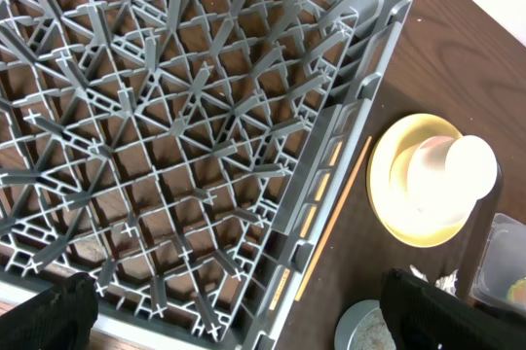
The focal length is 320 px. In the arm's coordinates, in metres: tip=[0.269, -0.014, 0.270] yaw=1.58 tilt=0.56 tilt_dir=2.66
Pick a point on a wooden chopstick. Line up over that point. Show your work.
Wooden chopstick: pixel (361, 157)
Where the gripper would land: (163, 211)
Error right in the image ~ 0.260 m
Error up in the image ~ 0.071 m
Image right, in the arm's axes = (cos(yaw), sin(yaw)) = (cos(1.58), sin(1.58)) = (-0.009, 1.000)
Image up, in the arm's axes = (-sin(yaw), cos(yaw)) = (-1.000, -0.009)
Move = error right * image right + error up * image up = 0.260 * (-0.009, 1.000) + 0.071 * (-1.000, -0.009) = (-0.073, 0.259) m
New position = tip + move = (0.269, -0.014) + (-0.073, 0.259) = (0.196, 0.245) m
Length of the move = sqrt((-0.073)**2 + 0.259**2) = 0.269 m
Lined up to begin with (within 0.02 m)? 0.269 >= 0.02, so no
